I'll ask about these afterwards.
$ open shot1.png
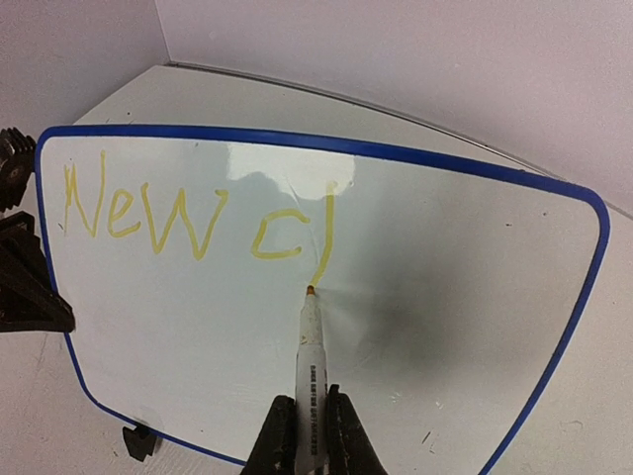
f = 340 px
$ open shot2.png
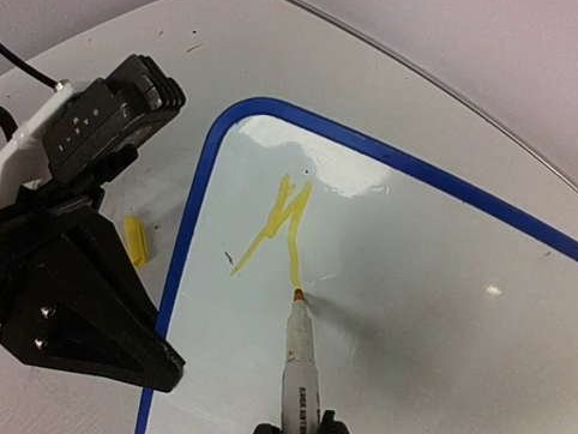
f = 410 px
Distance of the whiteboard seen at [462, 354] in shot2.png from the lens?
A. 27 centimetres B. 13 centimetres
B
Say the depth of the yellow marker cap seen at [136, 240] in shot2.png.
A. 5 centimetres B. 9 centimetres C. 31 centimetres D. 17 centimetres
C
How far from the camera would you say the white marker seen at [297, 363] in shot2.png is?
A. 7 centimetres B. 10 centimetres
B
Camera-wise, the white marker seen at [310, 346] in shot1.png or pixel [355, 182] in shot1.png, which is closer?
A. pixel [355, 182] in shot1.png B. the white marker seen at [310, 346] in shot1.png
B
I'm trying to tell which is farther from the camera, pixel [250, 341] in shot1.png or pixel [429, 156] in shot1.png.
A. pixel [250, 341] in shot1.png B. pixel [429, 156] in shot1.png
A
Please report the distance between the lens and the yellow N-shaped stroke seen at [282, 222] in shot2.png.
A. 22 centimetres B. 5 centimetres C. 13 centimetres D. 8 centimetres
C
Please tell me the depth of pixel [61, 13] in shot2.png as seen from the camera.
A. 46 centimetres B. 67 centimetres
A
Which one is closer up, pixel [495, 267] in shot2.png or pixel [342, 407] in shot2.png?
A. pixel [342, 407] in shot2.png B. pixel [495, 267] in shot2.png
B
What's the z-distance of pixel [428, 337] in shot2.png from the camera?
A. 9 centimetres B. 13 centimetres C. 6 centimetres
B
